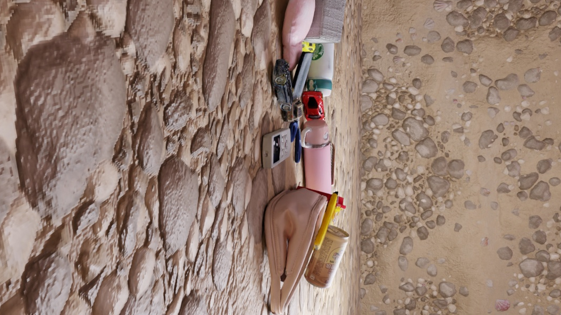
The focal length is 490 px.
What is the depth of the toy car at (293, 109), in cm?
98.5
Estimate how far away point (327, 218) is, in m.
1.005
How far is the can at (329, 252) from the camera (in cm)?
98.3
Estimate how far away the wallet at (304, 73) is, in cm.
99.4
